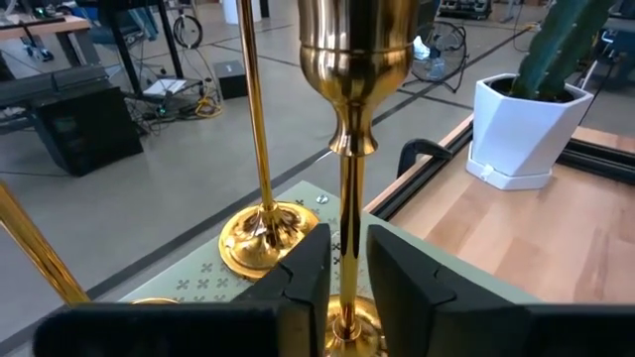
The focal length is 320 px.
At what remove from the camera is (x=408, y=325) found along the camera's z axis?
0.071 meters

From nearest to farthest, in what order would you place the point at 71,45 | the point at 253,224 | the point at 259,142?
1. the point at 259,142
2. the point at 253,224
3. the point at 71,45

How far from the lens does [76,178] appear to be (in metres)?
2.016

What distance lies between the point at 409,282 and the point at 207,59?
403.9 cm

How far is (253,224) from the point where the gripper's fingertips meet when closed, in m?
0.105

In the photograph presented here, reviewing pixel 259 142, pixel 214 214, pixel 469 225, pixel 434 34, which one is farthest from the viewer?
pixel 434 34

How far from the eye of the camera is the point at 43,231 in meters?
1.650

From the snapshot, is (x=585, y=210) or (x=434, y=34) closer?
(x=585, y=210)

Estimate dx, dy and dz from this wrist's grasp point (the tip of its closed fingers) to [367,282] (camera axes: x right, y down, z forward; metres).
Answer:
(0.017, 0.038, 0.073)

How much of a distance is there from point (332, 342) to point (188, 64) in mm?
3884

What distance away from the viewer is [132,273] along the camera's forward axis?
1418 mm

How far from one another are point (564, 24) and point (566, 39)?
1.8cm

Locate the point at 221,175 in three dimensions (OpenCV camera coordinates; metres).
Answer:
(-0.619, -0.041, 2.017)

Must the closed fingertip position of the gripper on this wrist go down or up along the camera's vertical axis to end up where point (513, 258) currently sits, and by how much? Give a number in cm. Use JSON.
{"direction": "down", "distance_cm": 7.3}

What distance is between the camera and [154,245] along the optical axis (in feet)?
5.089

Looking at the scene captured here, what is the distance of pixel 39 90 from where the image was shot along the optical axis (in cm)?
184.0

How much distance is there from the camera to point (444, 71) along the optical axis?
10.301 ft

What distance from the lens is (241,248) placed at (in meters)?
0.194

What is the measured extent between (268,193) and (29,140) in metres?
3.122

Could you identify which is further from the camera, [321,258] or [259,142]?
[259,142]

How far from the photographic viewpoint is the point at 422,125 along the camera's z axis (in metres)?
2.493

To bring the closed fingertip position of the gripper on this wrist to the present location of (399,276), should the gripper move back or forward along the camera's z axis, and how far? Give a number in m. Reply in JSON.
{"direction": "back", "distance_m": 0.035}

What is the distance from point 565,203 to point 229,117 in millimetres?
2547

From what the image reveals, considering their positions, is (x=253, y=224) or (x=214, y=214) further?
(x=214, y=214)

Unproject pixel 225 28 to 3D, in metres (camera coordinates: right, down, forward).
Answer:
(-1.444, -2.341, 4.876)

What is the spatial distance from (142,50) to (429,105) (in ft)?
9.509

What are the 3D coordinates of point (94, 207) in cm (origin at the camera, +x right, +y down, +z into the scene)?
(-127.0, 14.7, 179.2)
